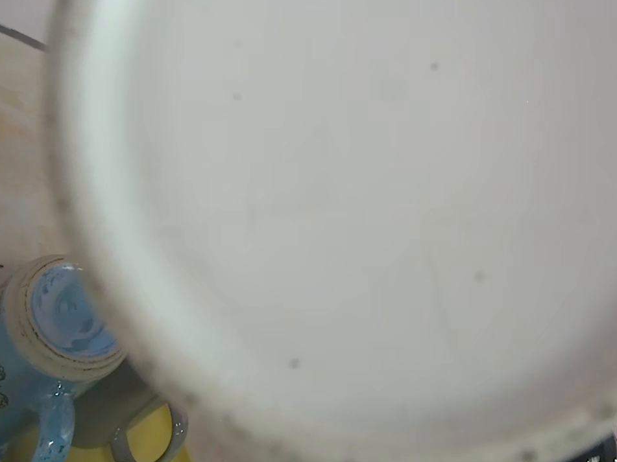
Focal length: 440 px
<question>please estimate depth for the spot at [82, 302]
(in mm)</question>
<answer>Around 323 mm.</answer>
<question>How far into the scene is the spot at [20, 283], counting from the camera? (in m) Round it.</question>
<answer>About 0.30 m from the camera.</answer>
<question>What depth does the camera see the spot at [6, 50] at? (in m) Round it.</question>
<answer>Somewhere near 0.56 m.</answer>
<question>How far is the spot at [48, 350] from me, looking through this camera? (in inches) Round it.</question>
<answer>11 in, roughly.</answer>
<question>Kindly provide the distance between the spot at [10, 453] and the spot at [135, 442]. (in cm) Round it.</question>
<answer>Estimated: 31 cm.</answer>
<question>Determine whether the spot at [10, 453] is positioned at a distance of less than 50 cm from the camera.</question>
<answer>yes</answer>
